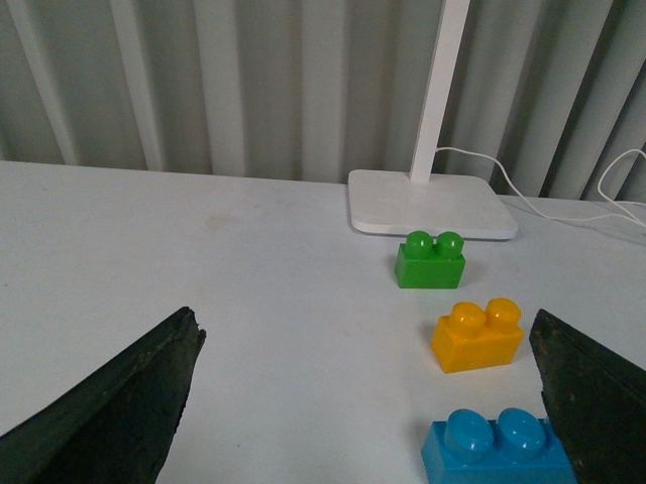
Estimate the distance from the camera to the green brick at [431, 261]. Answer: 40 cm
Measure how far the blue brick at [500, 450] and the point at [271, 55] are from each other. Answer: 57 cm
Let me know the depth of the yellow block at [476, 336]. Answer: 32 cm
Does the point at [225, 348] fall at a range of less than 15 cm from the camera? Answer: no
Distance of the point at [573, 130] from the lens? Answer: 60 cm
Range to the blue brick at [500, 450]? Answer: 23 cm
